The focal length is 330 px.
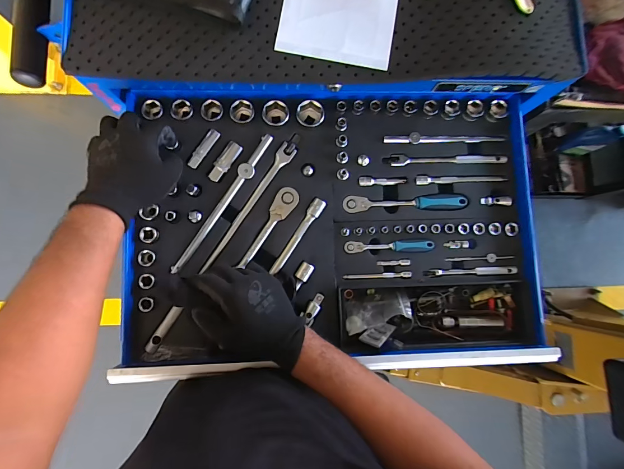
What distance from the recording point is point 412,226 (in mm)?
485

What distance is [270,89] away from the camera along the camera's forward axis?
49.5cm

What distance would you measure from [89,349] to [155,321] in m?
0.14

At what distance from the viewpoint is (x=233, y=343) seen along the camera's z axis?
394mm

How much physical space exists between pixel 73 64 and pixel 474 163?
1.863ft

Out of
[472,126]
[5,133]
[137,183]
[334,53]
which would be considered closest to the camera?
[137,183]

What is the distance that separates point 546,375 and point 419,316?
1.14m

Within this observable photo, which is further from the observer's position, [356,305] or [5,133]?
[5,133]

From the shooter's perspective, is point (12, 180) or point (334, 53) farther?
point (12, 180)

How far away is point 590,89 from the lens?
577 mm

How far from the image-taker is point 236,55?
425 millimetres

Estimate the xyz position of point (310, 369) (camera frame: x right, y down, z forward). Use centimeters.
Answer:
(-0.2, 15.8, 38.1)

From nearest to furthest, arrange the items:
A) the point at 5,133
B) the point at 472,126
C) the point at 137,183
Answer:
1. the point at 137,183
2. the point at 472,126
3. the point at 5,133

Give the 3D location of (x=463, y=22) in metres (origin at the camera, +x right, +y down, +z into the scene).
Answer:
(0.202, -0.281, 0.435)

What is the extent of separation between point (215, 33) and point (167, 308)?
1.237ft

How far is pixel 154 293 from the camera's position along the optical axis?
45.7cm

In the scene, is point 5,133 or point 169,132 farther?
point 5,133

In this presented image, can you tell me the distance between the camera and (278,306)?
1.347 feet

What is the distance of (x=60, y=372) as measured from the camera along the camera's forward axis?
0.940 feet

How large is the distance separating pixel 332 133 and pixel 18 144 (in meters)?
1.80

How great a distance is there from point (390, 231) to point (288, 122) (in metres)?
0.23

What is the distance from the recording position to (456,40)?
1.416 ft

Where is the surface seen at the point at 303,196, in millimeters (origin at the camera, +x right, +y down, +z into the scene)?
(-12, -57, 493)
